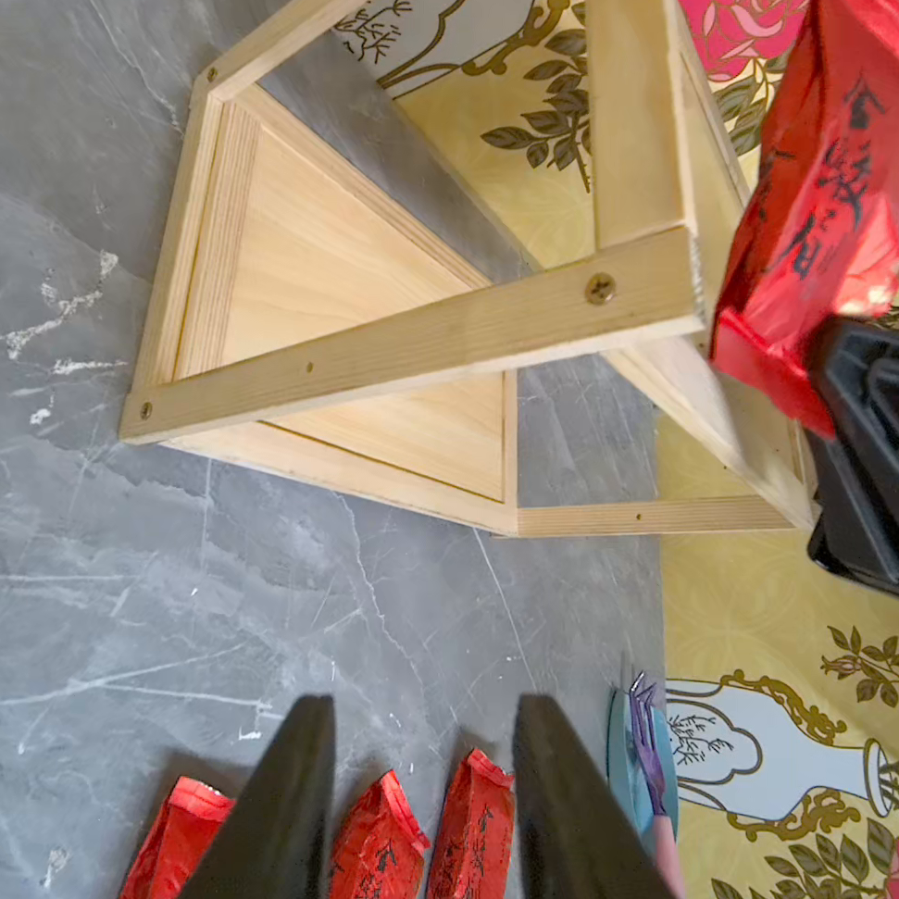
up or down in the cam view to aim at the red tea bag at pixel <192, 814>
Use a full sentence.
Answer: To point straight at the red tea bag at pixel <192, 814>, the robot's hand shifts in its camera picture down.
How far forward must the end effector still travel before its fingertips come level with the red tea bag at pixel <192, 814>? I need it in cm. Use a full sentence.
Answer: The gripper's remaining advance to be level with the red tea bag at pixel <192, 814> is 8.7 centimeters.
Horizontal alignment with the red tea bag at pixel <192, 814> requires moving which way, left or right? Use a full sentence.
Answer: Horizontally, the red tea bag at pixel <192, 814> is offset from the gripper to the left.
